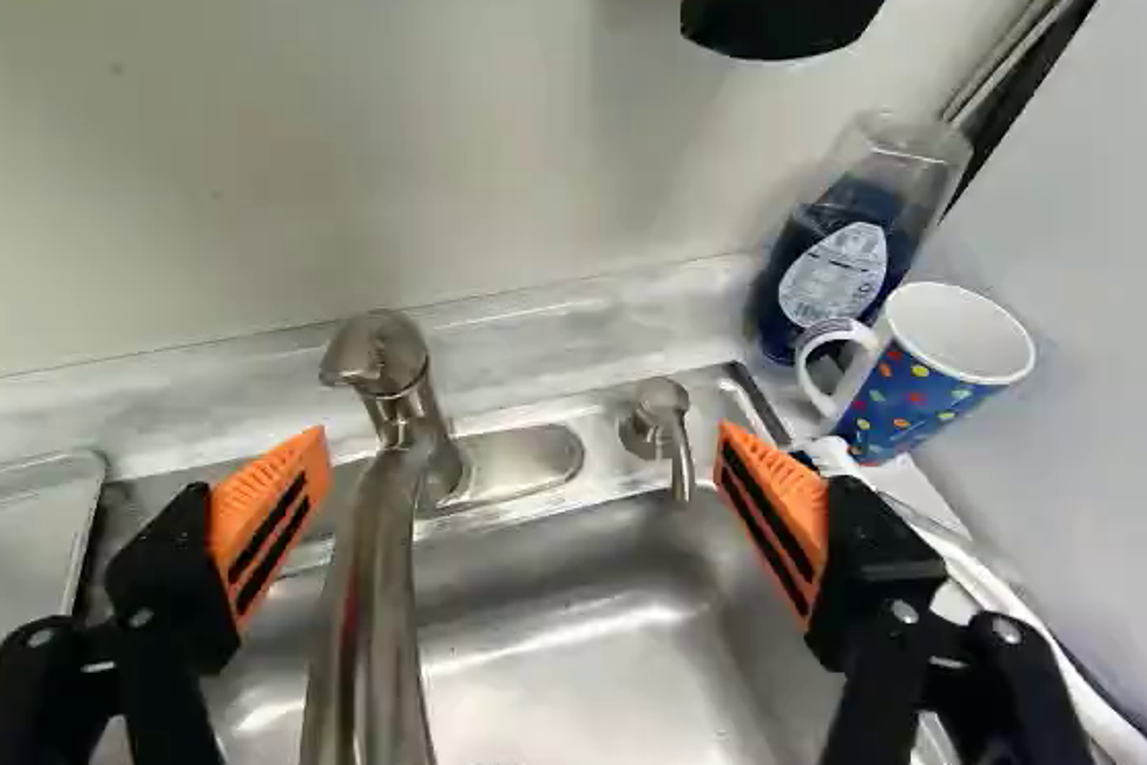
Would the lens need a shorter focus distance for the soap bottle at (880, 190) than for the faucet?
No

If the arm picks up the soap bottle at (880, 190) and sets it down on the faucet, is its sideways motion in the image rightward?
No

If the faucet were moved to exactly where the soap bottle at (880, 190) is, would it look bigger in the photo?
No

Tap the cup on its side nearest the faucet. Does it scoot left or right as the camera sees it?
Right

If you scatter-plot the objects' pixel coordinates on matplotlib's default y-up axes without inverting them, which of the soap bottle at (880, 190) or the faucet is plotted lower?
The soap bottle

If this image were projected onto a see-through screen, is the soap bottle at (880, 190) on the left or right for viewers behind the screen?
Left

